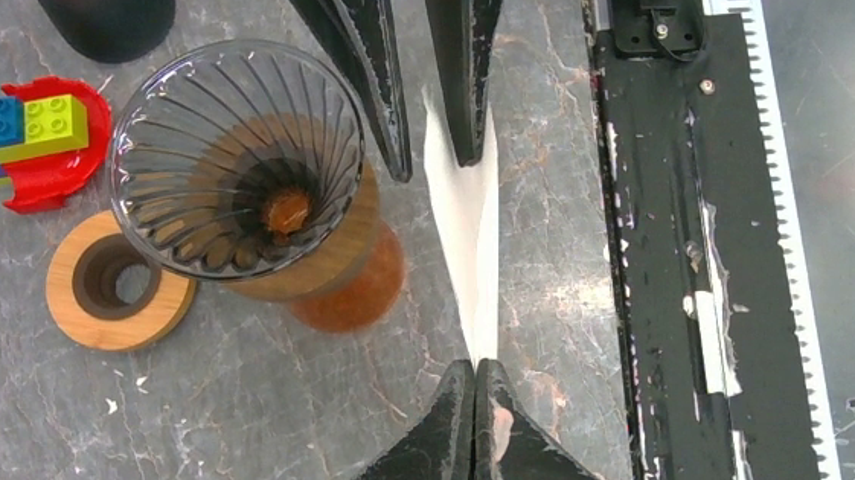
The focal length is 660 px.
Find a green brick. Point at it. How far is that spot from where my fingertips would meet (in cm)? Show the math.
Where the fingertips would meet: pixel (475, 375), depth ≈ 14.9 cm
Green brick: pixel (54, 115), depth ≈ 44.8 cm
Ahead = object depth − fingertip depth = 44.8 − 14.9 = 29.9 cm
Right of the fingertips ≈ -29.3 cm
Down from the fingertips ≈ -14.1 cm
Total distance = √(ahead² + right² + down²) = √(29.9² + (-29.3)² + (-14.1)²) = 44.2 cm
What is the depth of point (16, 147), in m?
0.45
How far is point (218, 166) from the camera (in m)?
0.32
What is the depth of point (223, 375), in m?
0.45
